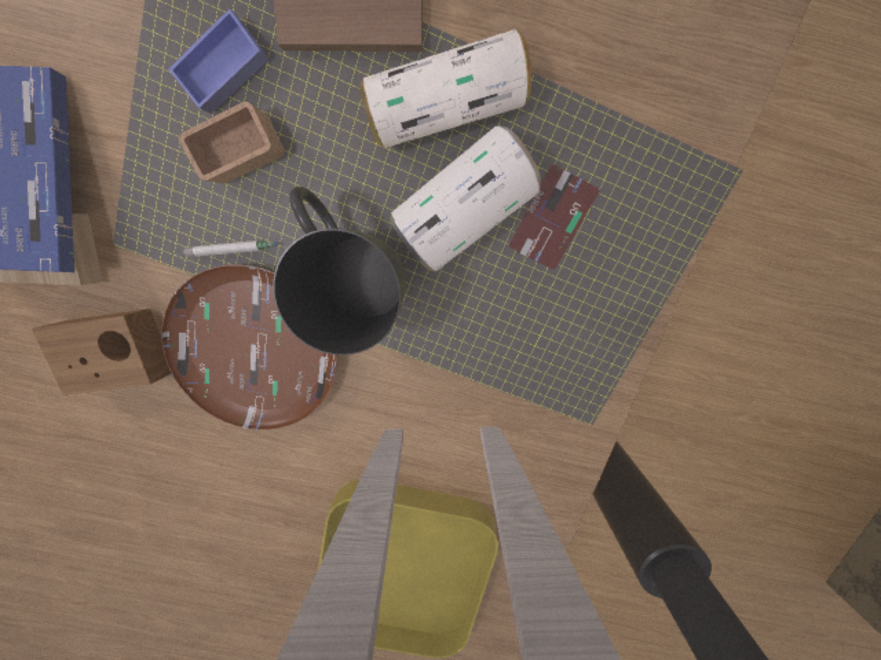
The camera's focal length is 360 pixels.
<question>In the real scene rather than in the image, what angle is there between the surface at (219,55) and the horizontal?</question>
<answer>roughly 1°</answer>
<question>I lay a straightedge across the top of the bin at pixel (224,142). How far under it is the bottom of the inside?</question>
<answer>roughly 24 mm</answer>
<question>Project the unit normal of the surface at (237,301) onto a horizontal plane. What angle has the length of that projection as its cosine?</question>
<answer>roughly 90°</answer>
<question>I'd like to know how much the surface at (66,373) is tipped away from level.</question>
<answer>roughly 1°</answer>
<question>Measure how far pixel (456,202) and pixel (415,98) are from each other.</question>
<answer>roughly 86 mm</answer>
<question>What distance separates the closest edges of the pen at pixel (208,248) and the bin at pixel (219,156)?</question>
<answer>roughly 56 mm</answer>
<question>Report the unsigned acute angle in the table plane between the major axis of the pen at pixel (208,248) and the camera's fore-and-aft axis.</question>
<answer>roughly 80°</answer>
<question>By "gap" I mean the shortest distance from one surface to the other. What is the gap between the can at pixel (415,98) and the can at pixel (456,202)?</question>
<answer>roughly 12 mm</answer>
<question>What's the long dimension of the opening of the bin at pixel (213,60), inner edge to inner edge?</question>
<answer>roughly 70 mm</answer>
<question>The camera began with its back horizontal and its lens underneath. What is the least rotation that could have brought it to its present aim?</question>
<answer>roughly 16°</answer>
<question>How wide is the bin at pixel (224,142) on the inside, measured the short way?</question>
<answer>roughly 33 mm</answer>
